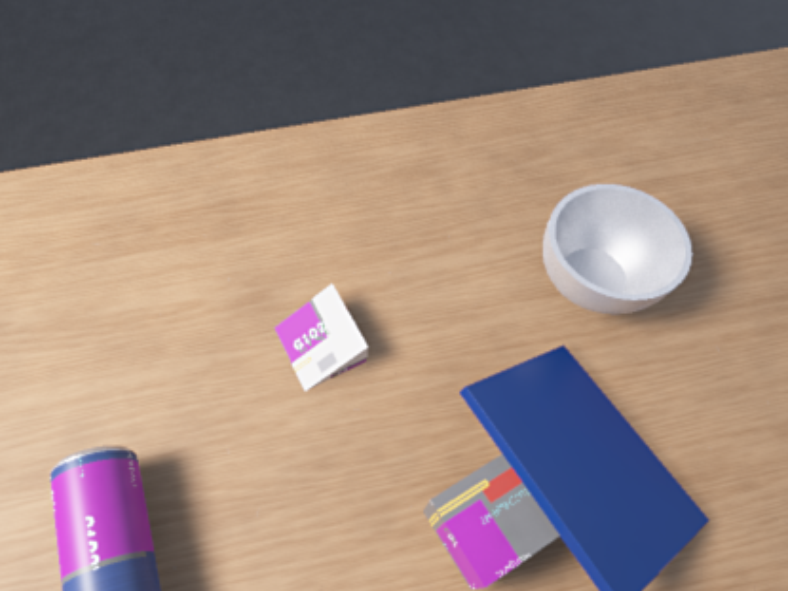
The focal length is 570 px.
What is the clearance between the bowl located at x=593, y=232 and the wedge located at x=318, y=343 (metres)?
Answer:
0.151
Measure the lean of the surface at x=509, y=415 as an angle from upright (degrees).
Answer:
64
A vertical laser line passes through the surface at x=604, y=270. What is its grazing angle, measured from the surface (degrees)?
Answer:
90
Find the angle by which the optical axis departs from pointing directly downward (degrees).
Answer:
29
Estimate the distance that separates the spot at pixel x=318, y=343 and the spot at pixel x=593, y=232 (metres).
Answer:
0.249
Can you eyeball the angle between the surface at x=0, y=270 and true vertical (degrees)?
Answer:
90
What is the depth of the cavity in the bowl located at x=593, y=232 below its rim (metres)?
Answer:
0.052
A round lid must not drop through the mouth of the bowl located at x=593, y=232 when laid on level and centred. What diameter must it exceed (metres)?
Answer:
0.094
